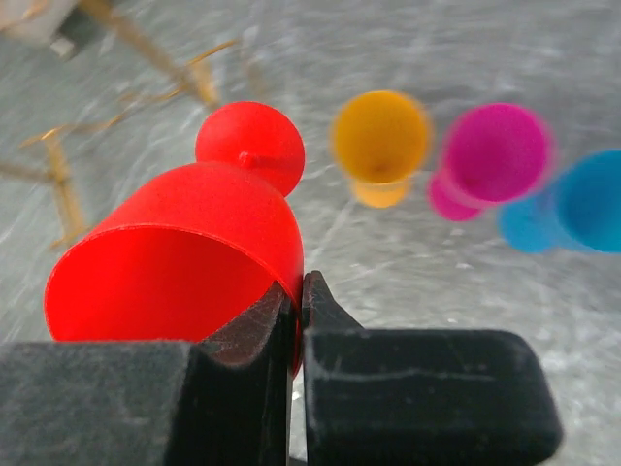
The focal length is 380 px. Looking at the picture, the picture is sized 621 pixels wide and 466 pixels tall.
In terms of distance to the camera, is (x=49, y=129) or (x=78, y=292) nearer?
(x=78, y=292)

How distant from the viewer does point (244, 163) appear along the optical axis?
252 millimetres

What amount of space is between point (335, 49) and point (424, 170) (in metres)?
0.205

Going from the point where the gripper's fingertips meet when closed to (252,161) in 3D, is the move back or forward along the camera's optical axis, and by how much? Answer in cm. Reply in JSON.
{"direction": "forward", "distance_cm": 10.4}

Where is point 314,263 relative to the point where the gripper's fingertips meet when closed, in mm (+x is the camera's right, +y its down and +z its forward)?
(-1, 26, 341)

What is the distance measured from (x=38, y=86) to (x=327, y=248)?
519 mm

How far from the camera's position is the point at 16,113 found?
1.931 ft

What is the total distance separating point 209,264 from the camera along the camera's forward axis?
182mm

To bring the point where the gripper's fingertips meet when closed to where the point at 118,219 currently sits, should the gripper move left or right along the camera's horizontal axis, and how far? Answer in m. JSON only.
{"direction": "left", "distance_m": 0.055}

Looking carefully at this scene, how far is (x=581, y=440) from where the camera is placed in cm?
42.3

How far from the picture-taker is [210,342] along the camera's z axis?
0.078 m

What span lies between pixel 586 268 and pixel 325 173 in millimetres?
330

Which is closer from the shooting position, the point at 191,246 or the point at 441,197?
the point at 191,246

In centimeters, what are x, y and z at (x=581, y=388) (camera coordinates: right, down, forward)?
(29.9, 18.0, 42.8)

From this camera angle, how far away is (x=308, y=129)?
20.00 inches

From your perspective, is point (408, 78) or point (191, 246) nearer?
point (191, 246)

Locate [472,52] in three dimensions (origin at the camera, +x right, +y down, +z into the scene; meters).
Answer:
(0.197, -0.226, 0.482)

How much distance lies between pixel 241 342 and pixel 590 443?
0.515 m

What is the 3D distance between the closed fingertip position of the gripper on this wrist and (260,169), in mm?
128

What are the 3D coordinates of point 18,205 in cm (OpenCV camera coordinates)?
(-45.4, -3.8, 57.3)

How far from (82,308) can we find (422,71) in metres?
0.476

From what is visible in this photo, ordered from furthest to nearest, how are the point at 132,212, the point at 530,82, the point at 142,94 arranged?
1. the point at 142,94
2. the point at 530,82
3. the point at 132,212

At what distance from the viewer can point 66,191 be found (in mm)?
558

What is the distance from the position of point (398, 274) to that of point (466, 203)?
162mm

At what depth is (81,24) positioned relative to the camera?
1.913ft

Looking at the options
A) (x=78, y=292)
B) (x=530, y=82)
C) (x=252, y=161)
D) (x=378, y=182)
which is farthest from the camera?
(x=530, y=82)

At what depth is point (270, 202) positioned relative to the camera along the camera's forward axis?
0.138 m
